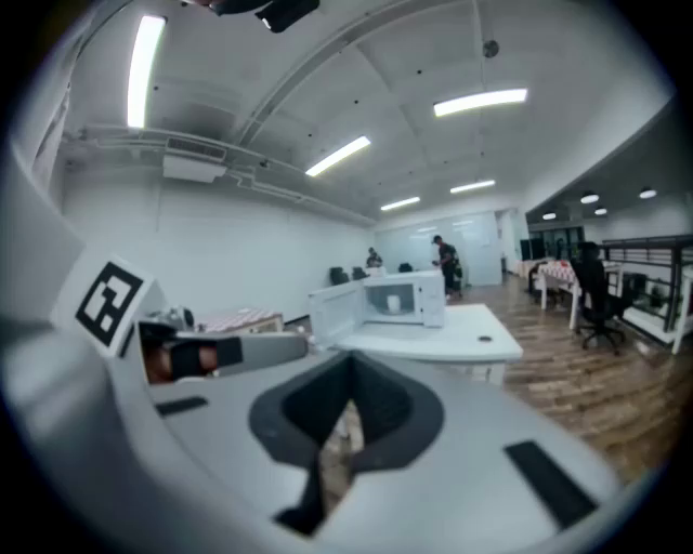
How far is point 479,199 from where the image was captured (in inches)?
162.29

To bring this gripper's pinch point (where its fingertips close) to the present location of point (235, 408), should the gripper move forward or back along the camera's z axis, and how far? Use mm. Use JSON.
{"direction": "back", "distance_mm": 63}

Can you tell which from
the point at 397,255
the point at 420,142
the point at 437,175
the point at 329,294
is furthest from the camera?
the point at 397,255

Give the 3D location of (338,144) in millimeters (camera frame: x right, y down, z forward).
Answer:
(-231, -2735, 2942)

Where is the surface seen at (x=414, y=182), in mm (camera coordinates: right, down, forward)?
(2090, -2925, 4668)

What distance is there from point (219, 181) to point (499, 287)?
24.006ft

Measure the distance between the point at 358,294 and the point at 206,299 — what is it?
9.247 ft

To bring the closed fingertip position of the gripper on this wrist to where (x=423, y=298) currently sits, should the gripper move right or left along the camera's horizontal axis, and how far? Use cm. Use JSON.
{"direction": "right", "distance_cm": 35.0}

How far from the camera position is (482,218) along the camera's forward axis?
13.515ft

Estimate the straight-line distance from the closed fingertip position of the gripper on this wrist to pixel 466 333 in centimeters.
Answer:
71.9

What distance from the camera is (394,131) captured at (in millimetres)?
2613

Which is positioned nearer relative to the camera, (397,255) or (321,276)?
(321,276)

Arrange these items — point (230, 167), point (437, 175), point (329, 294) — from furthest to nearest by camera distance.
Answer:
point (437, 175), point (230, 167), point (329, 294)

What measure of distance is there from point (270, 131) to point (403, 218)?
4.994 metres

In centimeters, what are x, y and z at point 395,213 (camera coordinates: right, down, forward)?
(179.8, -229.6, 598.5)

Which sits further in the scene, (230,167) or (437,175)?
(437,175)

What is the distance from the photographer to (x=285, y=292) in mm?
3427

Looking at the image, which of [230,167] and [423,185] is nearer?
[230,167]

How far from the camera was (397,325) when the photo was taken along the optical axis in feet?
2.656

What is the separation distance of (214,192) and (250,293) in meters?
2.101

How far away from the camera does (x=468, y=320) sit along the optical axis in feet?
2.279

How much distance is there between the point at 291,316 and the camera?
3.484 meters

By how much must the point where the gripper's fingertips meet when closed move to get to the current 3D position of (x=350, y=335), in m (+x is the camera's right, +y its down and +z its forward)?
(0.012, 0.252, 0.651)

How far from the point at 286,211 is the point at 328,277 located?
6.716ft

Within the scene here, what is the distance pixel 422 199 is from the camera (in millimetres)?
5278

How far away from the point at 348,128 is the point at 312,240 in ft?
8.913

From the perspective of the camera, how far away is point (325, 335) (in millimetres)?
639
